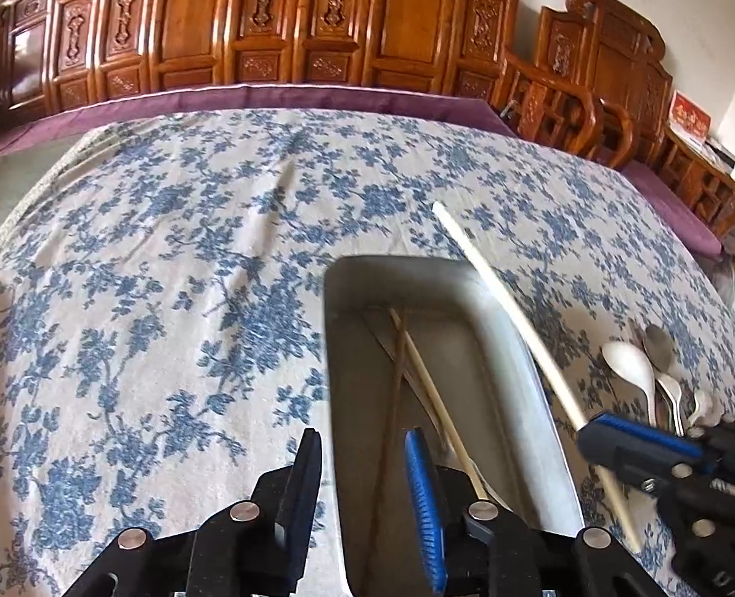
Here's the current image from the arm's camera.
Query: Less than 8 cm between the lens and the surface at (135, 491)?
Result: no
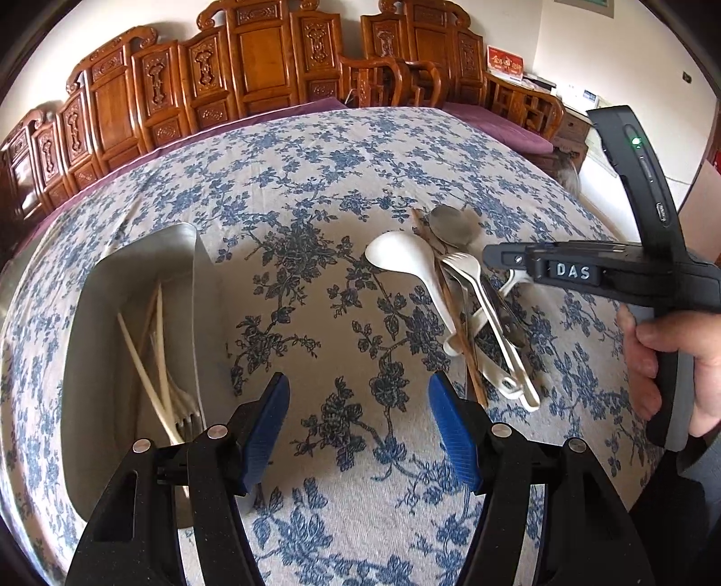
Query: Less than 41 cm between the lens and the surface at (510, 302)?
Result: yes
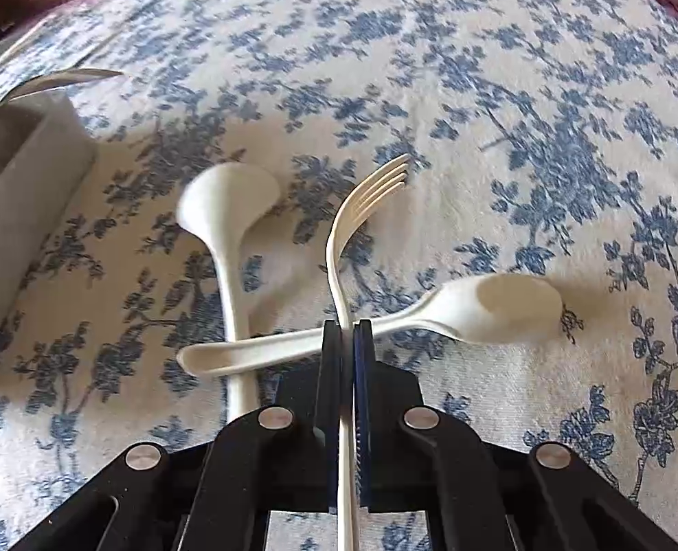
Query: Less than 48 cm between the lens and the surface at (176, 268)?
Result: yes
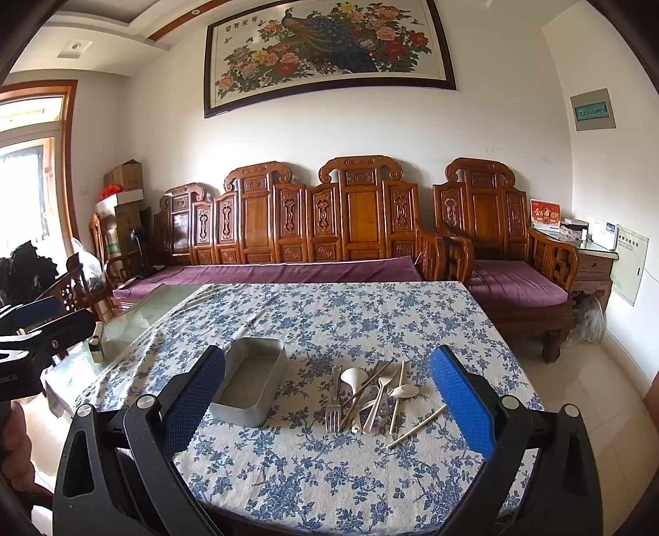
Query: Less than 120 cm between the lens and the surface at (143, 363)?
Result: yes
